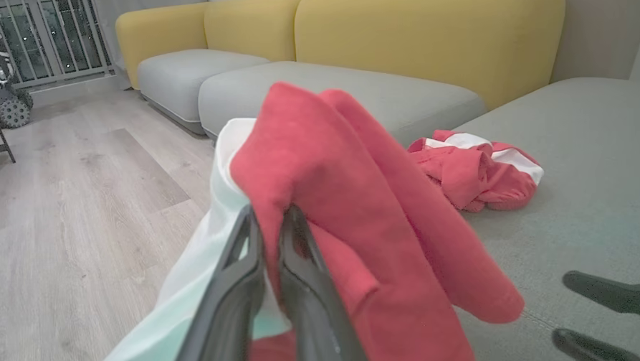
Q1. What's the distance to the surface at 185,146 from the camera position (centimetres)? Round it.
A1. 185 centimetres

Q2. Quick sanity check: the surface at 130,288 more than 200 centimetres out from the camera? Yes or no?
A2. no

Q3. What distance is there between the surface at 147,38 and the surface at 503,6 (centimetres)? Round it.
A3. 246 centimetres

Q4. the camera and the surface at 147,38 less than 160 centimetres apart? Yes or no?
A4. no

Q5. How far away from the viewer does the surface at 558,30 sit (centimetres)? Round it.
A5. 120 centimetres

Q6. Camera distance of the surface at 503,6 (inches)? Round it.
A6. 43 inches

